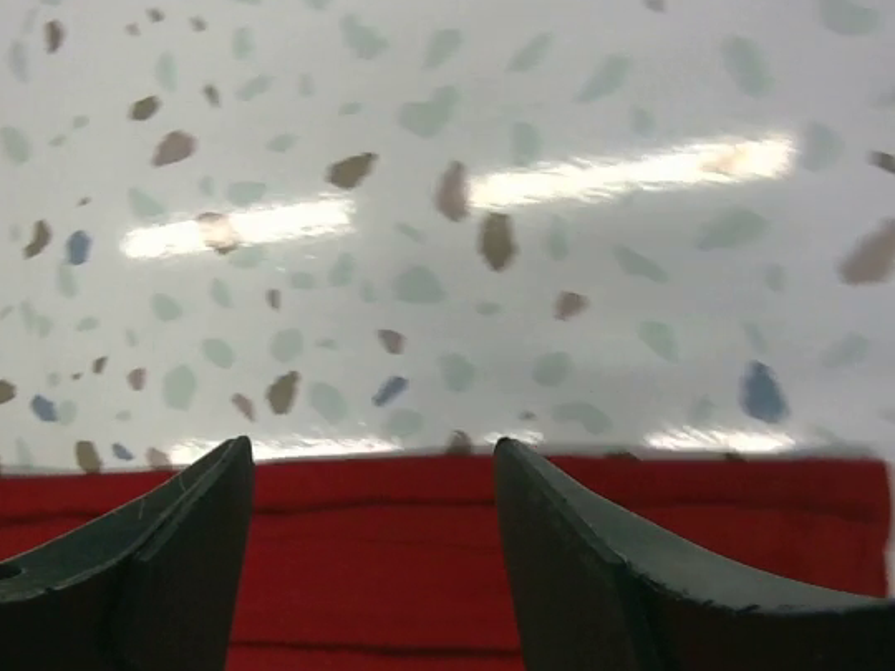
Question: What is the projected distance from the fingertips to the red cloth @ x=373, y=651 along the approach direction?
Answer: 0.2 inches

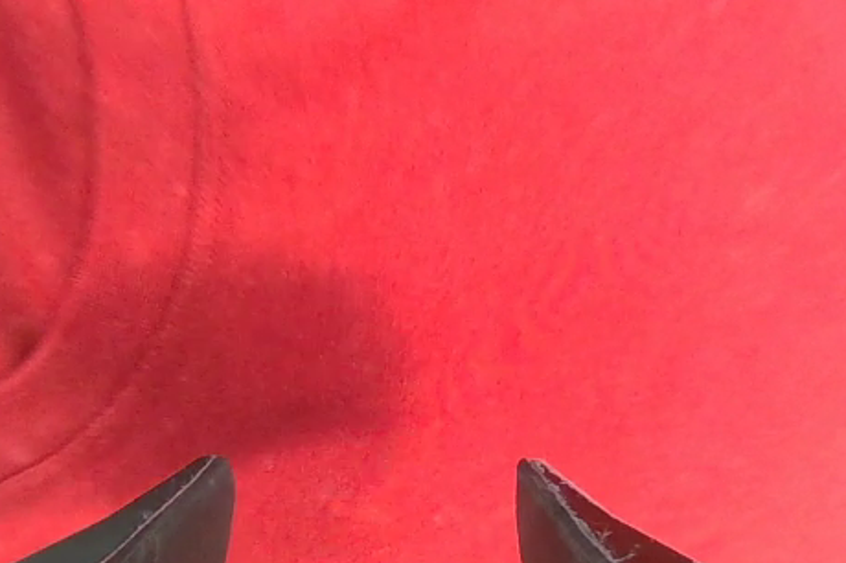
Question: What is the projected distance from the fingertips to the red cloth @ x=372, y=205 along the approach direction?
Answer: 2.1 inches

